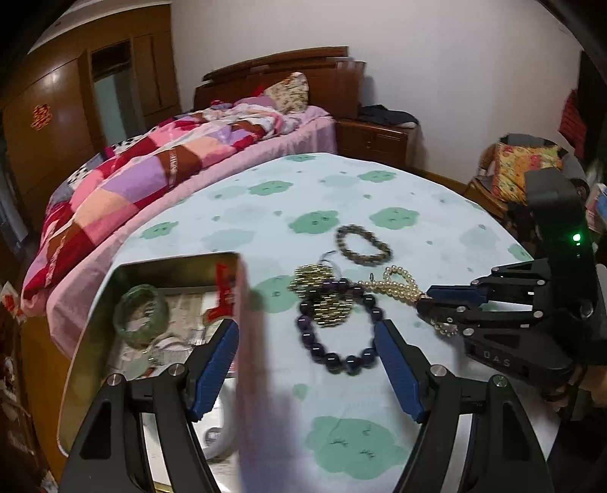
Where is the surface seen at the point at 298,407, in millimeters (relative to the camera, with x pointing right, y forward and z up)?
(-5, 142, -103)

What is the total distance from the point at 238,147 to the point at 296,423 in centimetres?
115.0

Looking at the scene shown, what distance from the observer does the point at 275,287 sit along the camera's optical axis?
0.743ft

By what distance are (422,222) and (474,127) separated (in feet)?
5.493

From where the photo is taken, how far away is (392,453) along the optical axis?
107mm

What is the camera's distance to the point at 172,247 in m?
0.274

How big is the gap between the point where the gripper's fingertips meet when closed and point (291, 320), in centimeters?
7.0

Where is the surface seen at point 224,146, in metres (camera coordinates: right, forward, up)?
(-0.387, 0.964, 0.546)

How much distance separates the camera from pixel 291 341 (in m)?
0.183

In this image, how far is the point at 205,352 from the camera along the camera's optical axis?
8.5cm

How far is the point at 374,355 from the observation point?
0.528 feet

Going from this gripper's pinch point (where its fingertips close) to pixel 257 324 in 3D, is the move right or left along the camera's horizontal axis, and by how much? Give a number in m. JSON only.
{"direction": "left", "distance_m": 0.042}

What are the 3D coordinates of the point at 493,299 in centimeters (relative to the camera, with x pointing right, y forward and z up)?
(15.7, 14.7, -3.2)

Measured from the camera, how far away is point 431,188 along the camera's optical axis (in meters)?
0.344

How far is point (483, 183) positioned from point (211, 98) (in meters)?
2.614

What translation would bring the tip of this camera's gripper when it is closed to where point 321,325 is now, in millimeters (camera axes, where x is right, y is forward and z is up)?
(13, 61, -19)

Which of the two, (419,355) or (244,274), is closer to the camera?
(419,355)

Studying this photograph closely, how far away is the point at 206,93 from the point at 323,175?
2639 millimetres

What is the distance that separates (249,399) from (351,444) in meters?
0.076

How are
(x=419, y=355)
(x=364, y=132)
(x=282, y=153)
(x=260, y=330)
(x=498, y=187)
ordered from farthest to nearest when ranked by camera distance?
1. (x=364, y=132)
2. (x=282, y=153)
3. (x=498, y=187)
4. (x=260, y=330)
5. (x=419, y=355)

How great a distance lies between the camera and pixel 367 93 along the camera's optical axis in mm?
1456

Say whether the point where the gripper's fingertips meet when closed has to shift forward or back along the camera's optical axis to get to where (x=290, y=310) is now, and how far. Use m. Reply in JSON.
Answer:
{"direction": "forward", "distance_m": 0.075}

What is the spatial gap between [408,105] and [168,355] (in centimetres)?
196.1

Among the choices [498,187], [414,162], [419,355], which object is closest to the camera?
[419,355]

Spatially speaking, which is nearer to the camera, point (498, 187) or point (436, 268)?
point (436, 268)

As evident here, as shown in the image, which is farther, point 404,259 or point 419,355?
point 404,259

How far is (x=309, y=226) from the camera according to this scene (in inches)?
11.46
